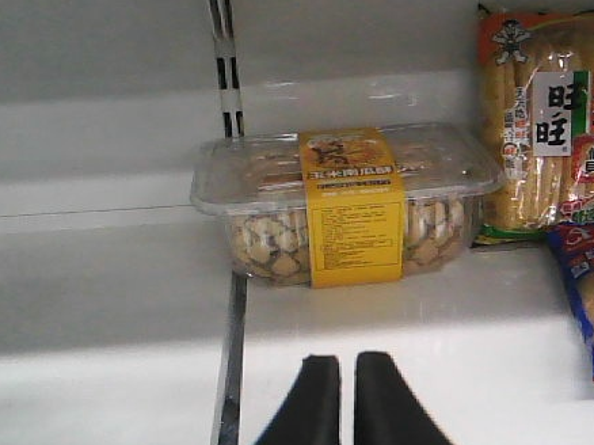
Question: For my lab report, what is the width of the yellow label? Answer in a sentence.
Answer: My estimate is 7.2 cm.

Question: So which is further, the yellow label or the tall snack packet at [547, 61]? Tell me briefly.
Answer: The tall snack packet.

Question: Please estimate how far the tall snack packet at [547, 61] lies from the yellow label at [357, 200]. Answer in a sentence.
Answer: I get 21.5 cm.

